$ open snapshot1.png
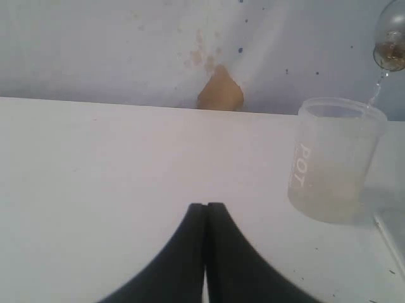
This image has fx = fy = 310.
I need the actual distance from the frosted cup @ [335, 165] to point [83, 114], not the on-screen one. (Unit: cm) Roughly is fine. 47 cm
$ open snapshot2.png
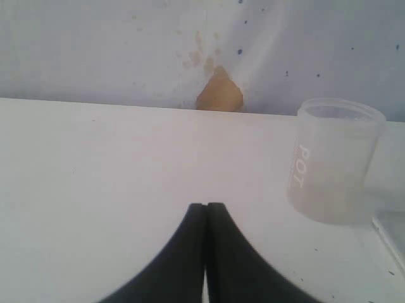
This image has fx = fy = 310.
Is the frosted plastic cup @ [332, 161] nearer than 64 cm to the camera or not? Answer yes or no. Yes
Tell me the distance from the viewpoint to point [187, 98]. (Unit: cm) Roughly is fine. 70 cm
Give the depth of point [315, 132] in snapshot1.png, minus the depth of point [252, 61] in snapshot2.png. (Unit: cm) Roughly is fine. -30 cm
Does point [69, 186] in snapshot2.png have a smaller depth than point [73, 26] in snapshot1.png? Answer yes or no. Yes
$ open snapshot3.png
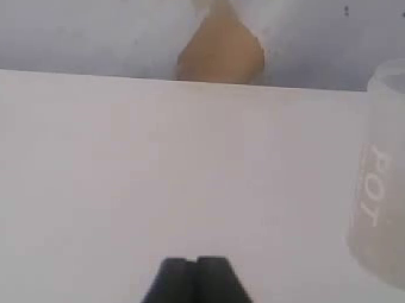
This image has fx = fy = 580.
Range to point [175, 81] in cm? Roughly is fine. 68 cm
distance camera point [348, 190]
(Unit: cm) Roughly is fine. 50 cm
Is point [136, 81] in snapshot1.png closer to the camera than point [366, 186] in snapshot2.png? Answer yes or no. No
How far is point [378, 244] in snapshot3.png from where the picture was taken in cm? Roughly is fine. 41 cm
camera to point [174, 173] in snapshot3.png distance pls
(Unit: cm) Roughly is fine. 50 cm
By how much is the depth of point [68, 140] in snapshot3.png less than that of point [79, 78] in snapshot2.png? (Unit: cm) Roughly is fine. 15 cm
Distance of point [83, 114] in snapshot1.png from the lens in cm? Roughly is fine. 62 cm
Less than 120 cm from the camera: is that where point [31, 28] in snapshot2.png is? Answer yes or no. Yes
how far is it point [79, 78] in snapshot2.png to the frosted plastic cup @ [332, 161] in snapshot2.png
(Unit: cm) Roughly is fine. 55 cm
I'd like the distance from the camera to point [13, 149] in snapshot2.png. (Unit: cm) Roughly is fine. 50 cm
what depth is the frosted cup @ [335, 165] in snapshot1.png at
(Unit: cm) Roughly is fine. 36 cm
